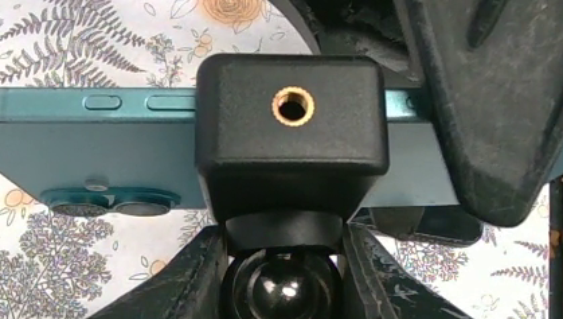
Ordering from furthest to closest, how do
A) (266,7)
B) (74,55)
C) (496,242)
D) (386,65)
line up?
(266,7) → (74,55) → (496,242) → (386,65)

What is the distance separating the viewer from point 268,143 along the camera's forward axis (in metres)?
0.101

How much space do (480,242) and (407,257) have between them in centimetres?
4.8

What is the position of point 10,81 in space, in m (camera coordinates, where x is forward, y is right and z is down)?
(0.373, -0.173, -0.050)

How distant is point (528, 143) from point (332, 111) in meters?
0.037

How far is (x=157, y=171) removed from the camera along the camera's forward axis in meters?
0.137

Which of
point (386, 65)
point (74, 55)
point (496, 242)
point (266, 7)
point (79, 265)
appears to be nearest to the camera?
point (386, 65)

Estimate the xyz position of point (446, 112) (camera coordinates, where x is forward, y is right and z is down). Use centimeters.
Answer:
(10.5, 3.0, -0.9)

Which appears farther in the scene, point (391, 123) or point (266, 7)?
point (266, 7)

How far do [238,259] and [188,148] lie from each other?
2.6cm

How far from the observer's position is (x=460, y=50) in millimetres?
106

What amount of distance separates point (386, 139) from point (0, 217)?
29.7 cm

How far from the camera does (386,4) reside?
0.209 metres

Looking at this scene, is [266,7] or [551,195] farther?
[266,7]

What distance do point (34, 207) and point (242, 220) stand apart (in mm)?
255

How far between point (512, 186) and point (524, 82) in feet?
0.064

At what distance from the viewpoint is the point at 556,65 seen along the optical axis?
107 millimetres

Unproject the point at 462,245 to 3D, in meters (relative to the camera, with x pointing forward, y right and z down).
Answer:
(0.348, 0.111, 0.052)

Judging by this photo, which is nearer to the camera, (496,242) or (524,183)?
(524,183)

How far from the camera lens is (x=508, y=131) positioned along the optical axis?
4.13 inches

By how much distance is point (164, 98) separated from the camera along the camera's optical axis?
11.3 cm

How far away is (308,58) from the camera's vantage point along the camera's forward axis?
106mm

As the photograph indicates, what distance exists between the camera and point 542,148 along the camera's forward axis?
0.105 meters
